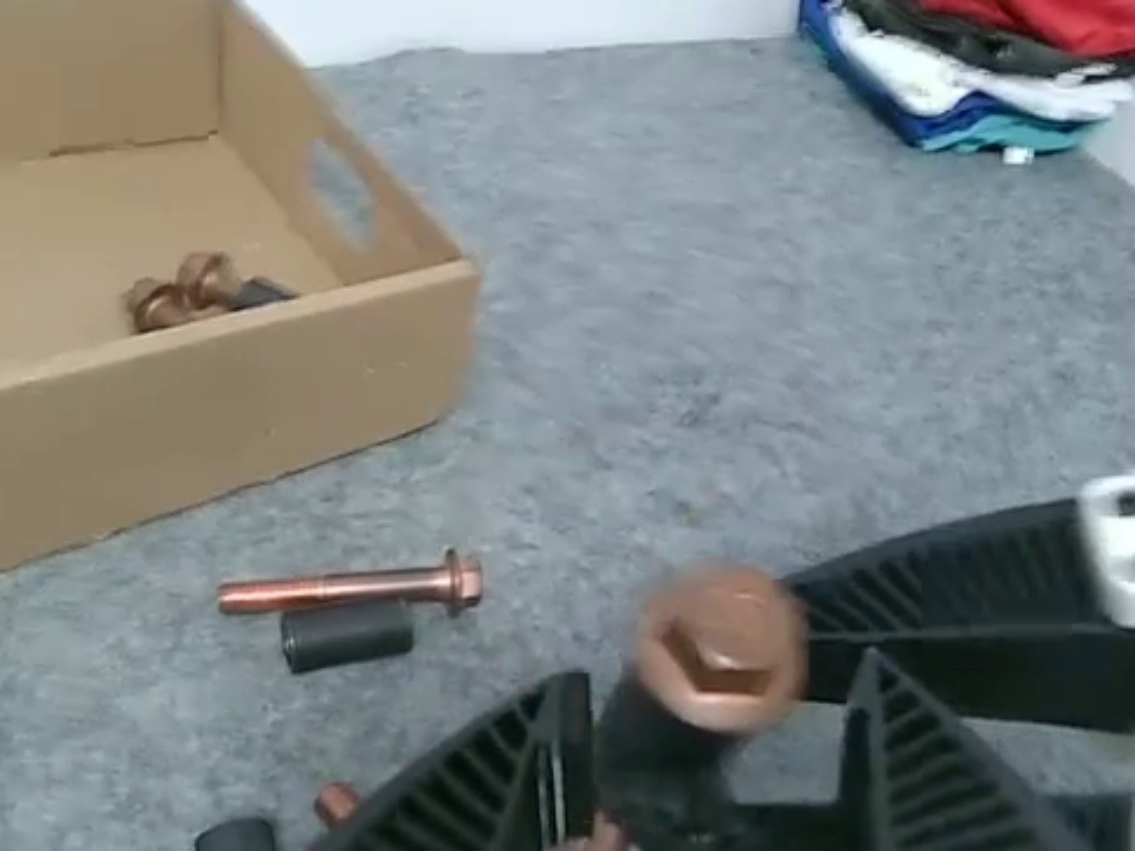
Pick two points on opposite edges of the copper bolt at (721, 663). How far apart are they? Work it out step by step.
Physical size ≈ 2.0 cm
Endpoints: (721, 566), (721, 732)
Size in the image = 732 - 566 = 166 px
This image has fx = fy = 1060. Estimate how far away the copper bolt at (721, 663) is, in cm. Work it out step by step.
Distance = focal length × physical size / size in the image = 1060 × 2.0 / 166 = 12.8 cm
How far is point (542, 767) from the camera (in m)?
0.115
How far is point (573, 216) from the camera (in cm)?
48.4
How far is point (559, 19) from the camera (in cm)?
59.4
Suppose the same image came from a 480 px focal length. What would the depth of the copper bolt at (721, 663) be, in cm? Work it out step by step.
Distance = focal length × physical size / size in the image = 480 × 2.0 / 166 = 5.8 cm
